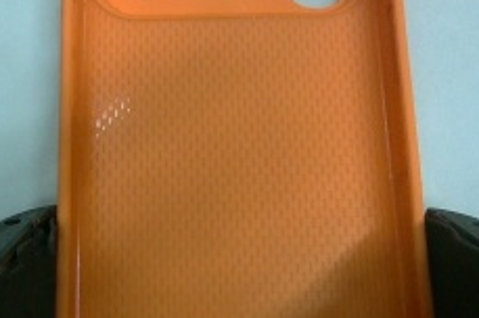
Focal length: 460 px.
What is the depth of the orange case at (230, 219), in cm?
8.9
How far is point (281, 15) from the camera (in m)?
0.099
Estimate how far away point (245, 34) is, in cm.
9.8
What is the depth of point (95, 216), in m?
0.093
